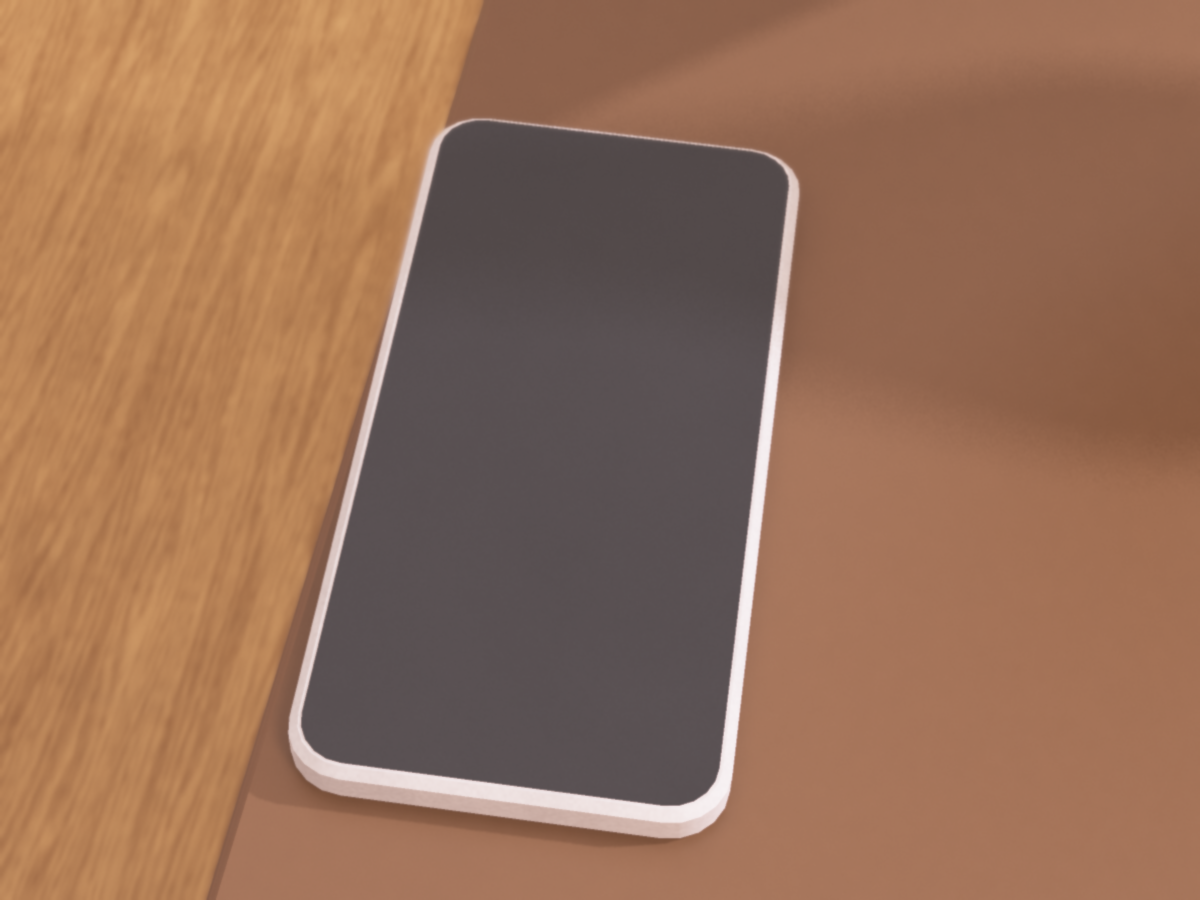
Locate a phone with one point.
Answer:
(558, 486)

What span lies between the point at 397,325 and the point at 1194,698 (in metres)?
0.150

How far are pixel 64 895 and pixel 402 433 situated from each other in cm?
103.0

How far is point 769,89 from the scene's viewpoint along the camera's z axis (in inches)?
18.68

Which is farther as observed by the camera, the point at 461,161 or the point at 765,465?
the point at 461,161

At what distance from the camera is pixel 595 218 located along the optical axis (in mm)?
441

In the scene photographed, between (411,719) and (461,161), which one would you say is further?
(461,161)

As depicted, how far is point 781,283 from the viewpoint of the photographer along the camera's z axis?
0.433 m

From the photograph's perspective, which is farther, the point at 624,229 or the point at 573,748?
the point at 624,229

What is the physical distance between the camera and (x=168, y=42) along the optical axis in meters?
1.792

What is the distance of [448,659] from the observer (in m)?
0.383

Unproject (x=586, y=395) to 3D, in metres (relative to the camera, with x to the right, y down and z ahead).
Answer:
(-0.002, -0.009, 0.416)

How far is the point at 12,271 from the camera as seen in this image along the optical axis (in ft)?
5.419

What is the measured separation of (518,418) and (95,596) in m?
1.125

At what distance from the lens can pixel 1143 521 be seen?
1.357ft

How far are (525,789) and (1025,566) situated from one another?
0.097 metres

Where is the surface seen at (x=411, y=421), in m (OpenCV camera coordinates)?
(-0.032, -0.005, 0.412)

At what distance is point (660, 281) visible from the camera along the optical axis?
432 millimetres
